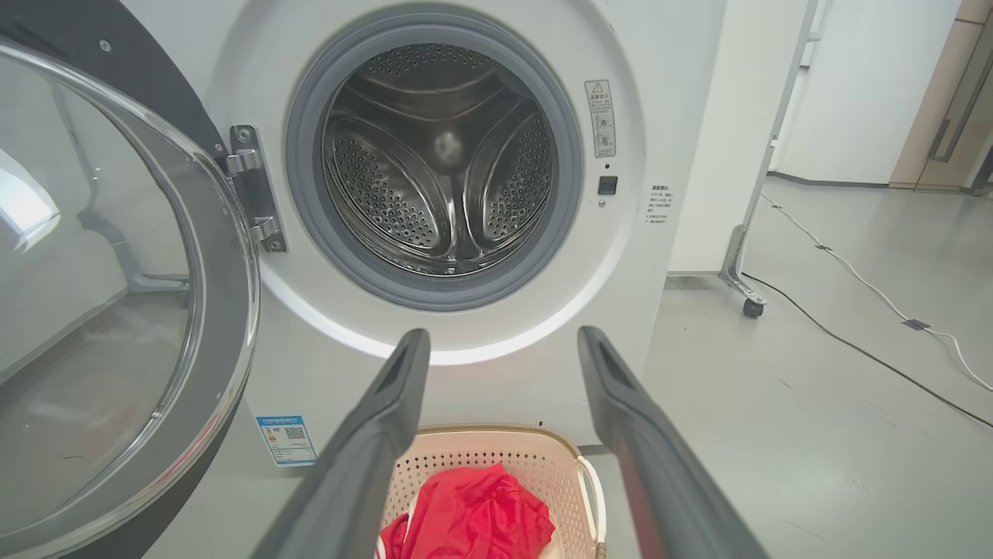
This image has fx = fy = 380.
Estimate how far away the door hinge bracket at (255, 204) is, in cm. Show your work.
Actual span ≈ 14.2 cm
Opposite edges: (236, 125), (267, 251)
Apparent span = √((267 - 236)² + (251 - 125)²) = 130 px
Depth = focal length × actual span / apparent span = 380 × 14.2 / 130 = 41.5 cm
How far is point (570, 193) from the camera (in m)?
0.46
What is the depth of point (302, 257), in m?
0.47
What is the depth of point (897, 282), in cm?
132.8
